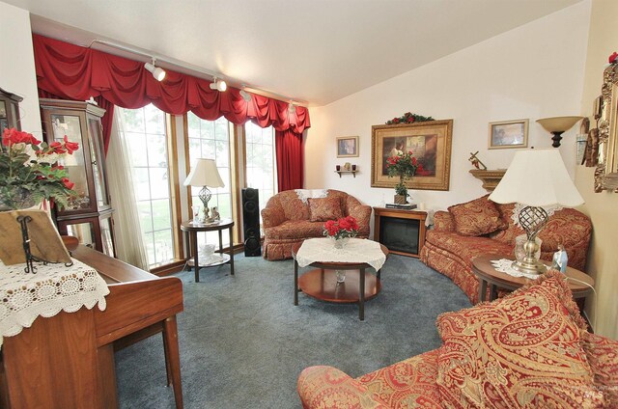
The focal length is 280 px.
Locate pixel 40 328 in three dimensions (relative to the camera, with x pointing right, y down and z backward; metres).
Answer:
(-1.00, 0.46, -1.06)

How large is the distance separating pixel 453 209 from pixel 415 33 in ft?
7.34

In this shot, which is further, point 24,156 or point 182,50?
point 182,50

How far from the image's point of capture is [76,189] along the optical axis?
2.51 meters

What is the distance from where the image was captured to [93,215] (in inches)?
101

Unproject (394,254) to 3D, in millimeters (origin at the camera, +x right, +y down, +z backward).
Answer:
(1344, 782, -4480)

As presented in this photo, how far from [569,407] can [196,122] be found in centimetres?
431

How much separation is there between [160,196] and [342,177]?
307 cm

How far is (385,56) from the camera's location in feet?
12.4

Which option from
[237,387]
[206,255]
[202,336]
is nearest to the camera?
[237,387]

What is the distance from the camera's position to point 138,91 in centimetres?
309

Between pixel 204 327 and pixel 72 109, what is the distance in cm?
217

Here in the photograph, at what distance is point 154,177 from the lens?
11.8 ft

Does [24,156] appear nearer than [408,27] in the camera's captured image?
Yes

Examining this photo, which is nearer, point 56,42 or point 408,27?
point 56,42

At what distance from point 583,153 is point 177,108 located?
14.5 feet

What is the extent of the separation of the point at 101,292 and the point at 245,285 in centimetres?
224

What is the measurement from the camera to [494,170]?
3738 millimetres

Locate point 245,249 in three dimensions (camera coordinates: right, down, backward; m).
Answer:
(-0.96, 0.68, -4.31)

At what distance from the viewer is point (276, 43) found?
10.1 feet

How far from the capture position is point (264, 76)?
388 centimetres

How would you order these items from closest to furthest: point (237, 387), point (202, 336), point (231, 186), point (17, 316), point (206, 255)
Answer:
point (17, 316), point (237, 387), point (202, 336), point (206, 255), point (231, 186)

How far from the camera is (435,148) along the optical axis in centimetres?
431
